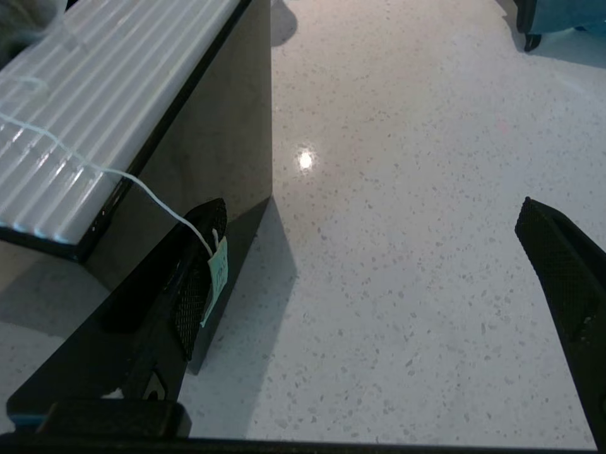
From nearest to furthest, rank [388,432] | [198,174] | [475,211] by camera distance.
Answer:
1. [198,174]
2. [388,432]
3. [475,211]

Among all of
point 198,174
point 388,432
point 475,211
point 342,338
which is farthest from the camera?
point 475,211

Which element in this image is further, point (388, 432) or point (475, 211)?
point (475, 211)

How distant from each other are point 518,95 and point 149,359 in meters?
0.379

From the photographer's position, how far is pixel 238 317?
243 millimetres

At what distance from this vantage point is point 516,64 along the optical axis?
368mm

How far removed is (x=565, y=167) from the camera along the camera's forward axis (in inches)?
12.15

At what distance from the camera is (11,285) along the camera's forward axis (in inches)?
5.60

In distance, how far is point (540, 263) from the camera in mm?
98

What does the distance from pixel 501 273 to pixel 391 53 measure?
227mm

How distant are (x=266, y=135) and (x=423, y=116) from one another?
6.40 inches

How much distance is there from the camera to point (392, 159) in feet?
1.008

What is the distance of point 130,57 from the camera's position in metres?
0.129

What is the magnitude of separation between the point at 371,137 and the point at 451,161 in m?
0.065

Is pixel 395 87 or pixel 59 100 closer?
pixel 59 100

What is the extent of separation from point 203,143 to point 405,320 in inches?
6.34

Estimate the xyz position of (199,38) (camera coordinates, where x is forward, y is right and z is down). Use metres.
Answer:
(0.136, -0.033, -0.062)

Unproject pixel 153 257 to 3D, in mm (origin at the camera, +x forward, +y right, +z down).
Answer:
(95, -33, 7)

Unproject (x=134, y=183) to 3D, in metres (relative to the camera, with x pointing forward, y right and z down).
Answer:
(0.110, -0.044, -0.011)

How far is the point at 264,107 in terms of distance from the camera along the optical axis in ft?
0.697

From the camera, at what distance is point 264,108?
0.211 metres

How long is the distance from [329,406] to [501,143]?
0.803 feet

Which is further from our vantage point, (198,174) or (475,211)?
(475,211)
